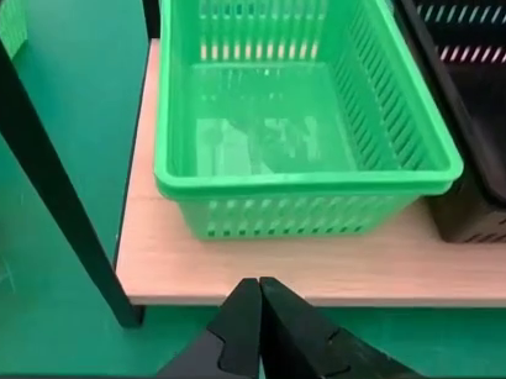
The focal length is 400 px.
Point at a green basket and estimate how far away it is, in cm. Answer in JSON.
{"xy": [305, 143], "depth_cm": 22.4}
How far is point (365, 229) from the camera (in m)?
0.188
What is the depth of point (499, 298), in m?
0.187
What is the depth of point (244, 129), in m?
0.231
